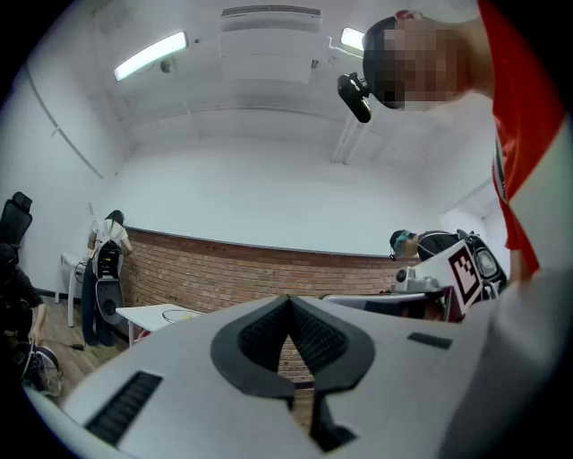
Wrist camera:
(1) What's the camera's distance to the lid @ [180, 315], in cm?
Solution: Somewhere near 79.6 centimetres.
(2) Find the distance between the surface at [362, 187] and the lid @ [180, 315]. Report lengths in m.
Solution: About 2.537 metres apart.
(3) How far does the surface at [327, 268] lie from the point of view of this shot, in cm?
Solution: The camera is 142.9 centimetres from the surface at [327, 268].
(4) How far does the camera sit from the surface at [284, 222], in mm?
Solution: Somewhere near 1441 millimetres.
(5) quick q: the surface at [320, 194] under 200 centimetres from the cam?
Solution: yes
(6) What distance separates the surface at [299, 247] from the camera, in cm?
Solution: It's roughly 135.1 centimetres from the lens.
